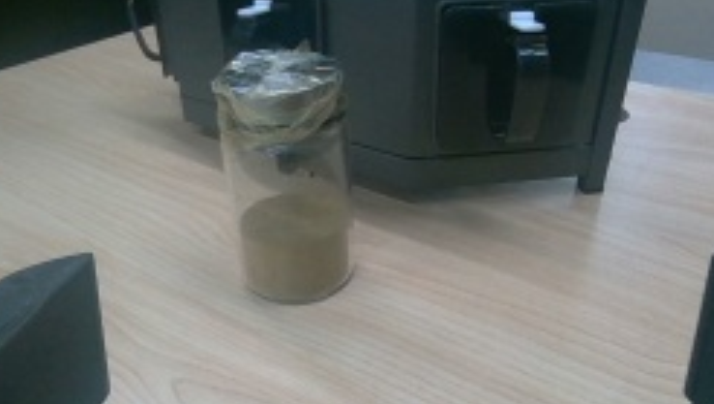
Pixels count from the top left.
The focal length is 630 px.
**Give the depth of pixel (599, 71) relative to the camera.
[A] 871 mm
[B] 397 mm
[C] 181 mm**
B

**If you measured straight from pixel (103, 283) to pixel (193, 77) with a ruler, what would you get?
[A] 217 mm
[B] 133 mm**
A

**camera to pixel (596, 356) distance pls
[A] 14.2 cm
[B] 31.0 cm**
B

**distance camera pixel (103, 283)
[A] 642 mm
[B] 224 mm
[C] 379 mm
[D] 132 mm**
C

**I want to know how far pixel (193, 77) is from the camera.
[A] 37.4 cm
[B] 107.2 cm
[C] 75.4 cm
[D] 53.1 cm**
D

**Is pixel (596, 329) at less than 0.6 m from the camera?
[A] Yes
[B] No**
A

